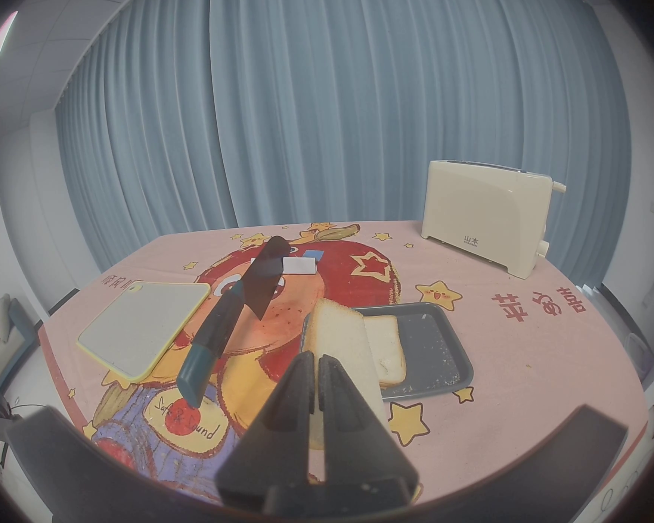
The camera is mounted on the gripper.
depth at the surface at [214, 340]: 14cm
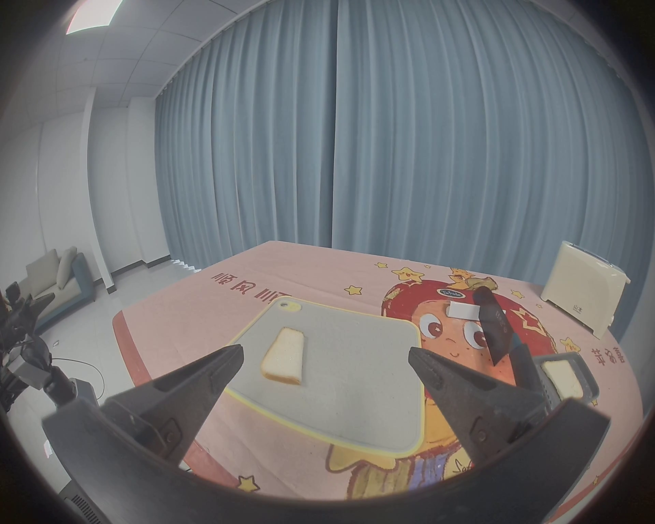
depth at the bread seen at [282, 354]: 20cm
